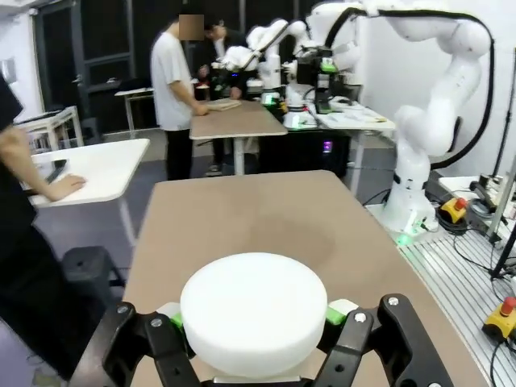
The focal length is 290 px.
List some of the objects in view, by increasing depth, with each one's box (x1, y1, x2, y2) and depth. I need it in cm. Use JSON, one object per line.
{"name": "white table", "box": [31, 139, 150, 247], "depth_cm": 105.9}
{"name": "white table", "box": [439, 176, 515, 241], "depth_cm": 106.5}
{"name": "gray plastic stool", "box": [61, 247, 125, 320], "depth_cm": 116.6}
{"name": "white table", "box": [317, 104, 396, 196], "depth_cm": 197.8}
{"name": "white table", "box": [15, 106, 84, 151], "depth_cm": 281.5}
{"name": "white table", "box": [114, 88, 153, 139], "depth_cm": 404.0}

